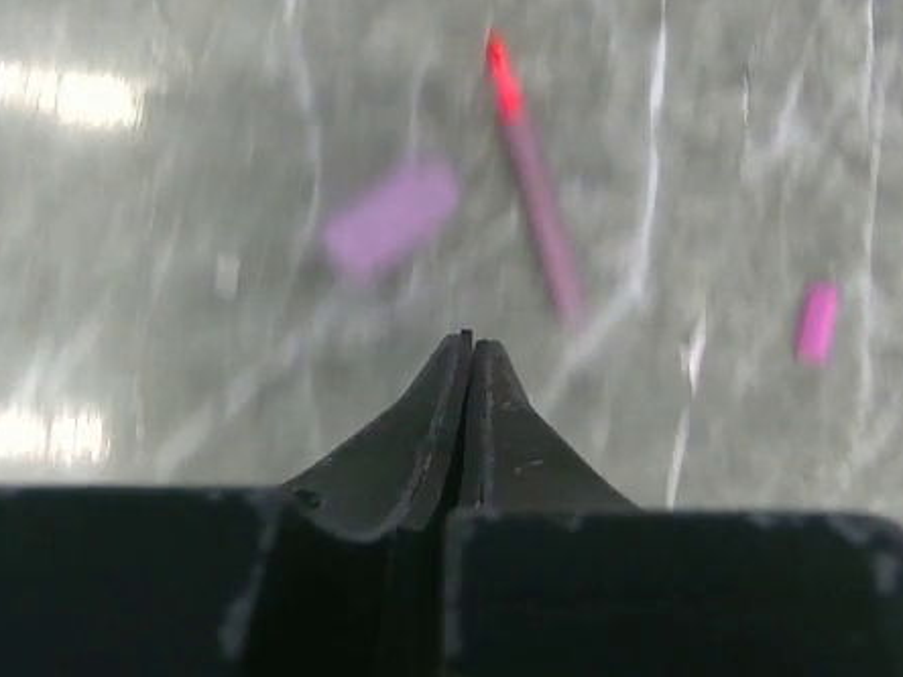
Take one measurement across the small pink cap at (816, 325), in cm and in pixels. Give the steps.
Real size ≈ 3.4 cm
Edge pixels: (809, 363), (826, 284)
Apparent size = √((826 - 809)² + (363 - 284)²) = 81 px
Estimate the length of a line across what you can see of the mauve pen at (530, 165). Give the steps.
Real size ≈ 10.6 cm
Edge pixels: (491, 32), (576, 321)
Apparent size = √((576 - 491)² + (321 - 32)²) = 301 px
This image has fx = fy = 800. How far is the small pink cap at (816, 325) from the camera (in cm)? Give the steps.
Depth = focal length · real size / apparent size = 800 · 3.4 / 81 = 33.6 cm
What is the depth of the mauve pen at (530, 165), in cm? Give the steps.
Depth = focal length · real size / apparent size = 800 · 10.6 / 301 = 28.2 cm
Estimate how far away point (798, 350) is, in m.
0.33
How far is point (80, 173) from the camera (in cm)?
22.8
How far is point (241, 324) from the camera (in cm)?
25.1
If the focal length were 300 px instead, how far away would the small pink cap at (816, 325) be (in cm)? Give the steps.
Depth = focal length · real size / apparent size = 300 · 3.4 / 81 = 12.6 cm
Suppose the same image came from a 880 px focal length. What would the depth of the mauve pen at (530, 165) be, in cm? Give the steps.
Depth = focal length · real size / apparent size = 880 · 10.6 / 301 = 31.0 cm
